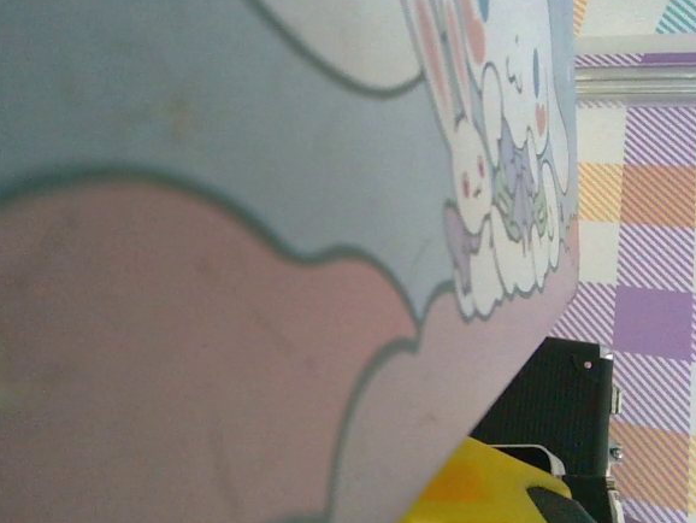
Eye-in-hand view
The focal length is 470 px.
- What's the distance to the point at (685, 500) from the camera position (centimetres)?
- It's 56.9 centimetres away.
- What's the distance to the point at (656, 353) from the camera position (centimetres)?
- It's 61.2 centimetres away.
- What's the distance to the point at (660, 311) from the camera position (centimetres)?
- It's 62.3 centimetres away.
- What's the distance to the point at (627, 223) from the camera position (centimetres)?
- It's 65.9 centimetres away.
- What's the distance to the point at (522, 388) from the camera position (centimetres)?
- It's 47.5 centimetres away.
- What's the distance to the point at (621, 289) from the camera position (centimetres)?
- It's 64.1 centimetres away.
